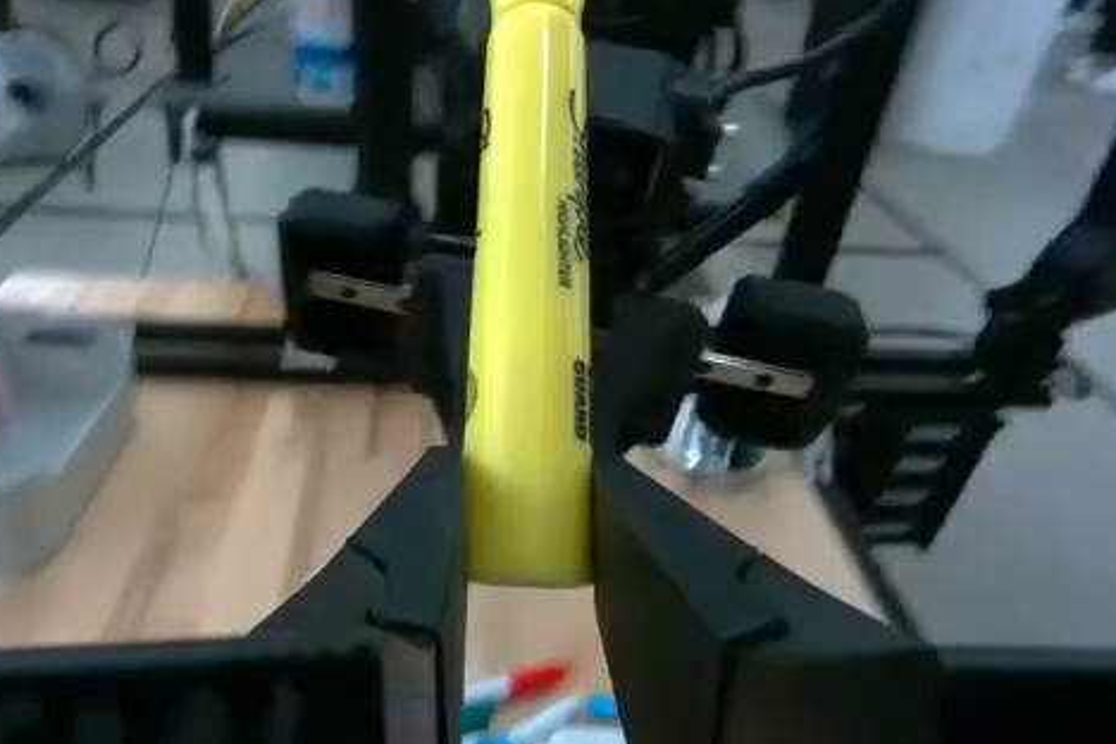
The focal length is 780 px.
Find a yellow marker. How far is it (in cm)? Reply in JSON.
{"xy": [532, 325], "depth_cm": 11.0}
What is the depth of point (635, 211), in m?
0.235
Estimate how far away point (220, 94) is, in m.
0.922
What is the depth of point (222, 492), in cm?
57.6
